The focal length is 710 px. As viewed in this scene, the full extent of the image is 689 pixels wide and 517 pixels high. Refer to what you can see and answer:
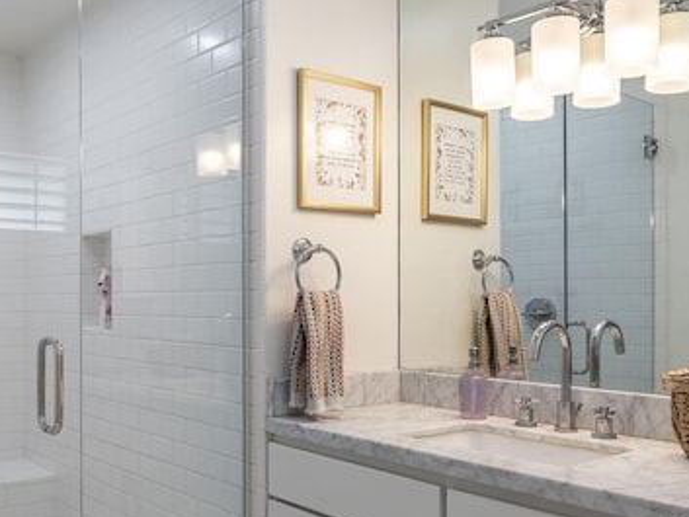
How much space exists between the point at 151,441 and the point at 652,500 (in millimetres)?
1565

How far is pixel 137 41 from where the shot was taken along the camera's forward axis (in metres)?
2.42

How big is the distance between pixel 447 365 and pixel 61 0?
1761 mm

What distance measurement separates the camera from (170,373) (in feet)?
7.55

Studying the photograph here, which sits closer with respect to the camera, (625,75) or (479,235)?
(625,75)

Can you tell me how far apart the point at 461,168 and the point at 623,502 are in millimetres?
1384

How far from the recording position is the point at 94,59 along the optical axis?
236 cm

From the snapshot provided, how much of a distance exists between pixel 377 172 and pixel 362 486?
1095mm

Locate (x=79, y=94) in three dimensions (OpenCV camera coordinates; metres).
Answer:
(-0.89, -0.55, 2.37)

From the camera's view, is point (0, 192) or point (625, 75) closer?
point (625, 75)

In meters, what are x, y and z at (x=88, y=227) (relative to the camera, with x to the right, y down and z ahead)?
(-0.88, -0.11, 2.40)

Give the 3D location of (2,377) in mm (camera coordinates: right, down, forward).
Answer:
(-1170, 408, 2360)

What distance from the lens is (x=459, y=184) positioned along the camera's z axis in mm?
2490

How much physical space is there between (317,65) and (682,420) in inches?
57.8

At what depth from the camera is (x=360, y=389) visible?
2377 millimetres

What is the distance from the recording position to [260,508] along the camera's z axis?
2143 mm

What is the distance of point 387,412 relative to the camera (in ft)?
7.42

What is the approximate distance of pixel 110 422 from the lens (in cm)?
231

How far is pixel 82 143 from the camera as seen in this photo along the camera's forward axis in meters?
2.38

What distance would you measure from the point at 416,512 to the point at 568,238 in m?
0.95

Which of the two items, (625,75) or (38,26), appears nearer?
(625,75)
